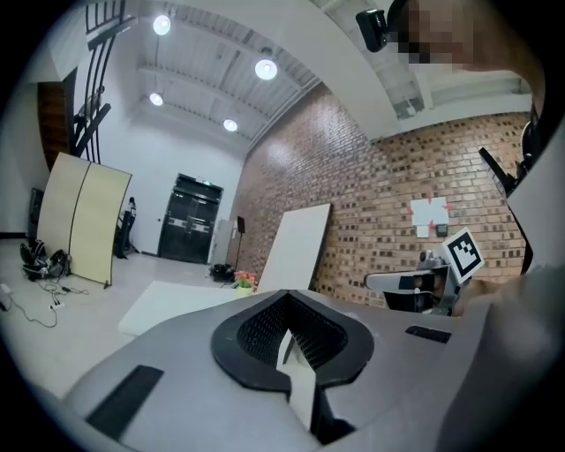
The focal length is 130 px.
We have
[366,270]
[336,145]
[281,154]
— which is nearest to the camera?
[366,270]

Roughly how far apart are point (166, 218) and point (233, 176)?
3.323 metres

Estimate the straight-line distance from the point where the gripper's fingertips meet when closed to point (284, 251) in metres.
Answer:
1.674

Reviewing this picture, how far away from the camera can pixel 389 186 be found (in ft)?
3.477

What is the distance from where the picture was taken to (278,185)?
8.928 feet

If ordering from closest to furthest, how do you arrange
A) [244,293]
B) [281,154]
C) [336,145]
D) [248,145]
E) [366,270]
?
[244,293] → [366,270] → [336,145] → [281,154] → [248,145]

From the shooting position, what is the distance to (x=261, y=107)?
405.5cm

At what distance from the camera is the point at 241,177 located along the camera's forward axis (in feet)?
18.268

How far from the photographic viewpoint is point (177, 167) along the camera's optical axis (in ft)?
13.617

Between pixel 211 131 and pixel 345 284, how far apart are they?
726.1 centimetres

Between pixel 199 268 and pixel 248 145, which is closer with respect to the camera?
pixel 199 268

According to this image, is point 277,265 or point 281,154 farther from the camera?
point 281,154

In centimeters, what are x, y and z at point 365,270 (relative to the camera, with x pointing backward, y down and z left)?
(-109.2, 42.4, -73.3)

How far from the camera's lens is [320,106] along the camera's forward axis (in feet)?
7.423

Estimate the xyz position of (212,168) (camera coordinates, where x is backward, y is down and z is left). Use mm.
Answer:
(-5054, -2438, 3143)

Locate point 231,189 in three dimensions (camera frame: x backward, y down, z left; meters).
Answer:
(-5.632, -1.595, 2.413)

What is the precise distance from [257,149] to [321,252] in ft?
16.521

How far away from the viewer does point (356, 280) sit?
1.131 m

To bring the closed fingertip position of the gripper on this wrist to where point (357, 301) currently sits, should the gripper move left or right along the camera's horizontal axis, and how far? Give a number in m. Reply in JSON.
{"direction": "right", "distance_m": 0.662}

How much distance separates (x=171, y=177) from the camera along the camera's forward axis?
4.054m

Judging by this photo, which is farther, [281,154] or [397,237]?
[281,154]

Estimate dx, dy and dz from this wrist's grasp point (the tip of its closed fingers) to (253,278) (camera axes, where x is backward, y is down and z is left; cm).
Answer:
(-82.6, 34.6, 24.4)

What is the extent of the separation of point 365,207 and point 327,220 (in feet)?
1.430

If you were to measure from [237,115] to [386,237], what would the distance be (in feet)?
21.126

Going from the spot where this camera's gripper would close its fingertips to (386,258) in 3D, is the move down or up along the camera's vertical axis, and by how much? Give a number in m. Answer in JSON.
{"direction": "down", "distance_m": 0.234}

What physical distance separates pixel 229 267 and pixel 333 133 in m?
4.027

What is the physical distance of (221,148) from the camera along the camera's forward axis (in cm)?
523.6
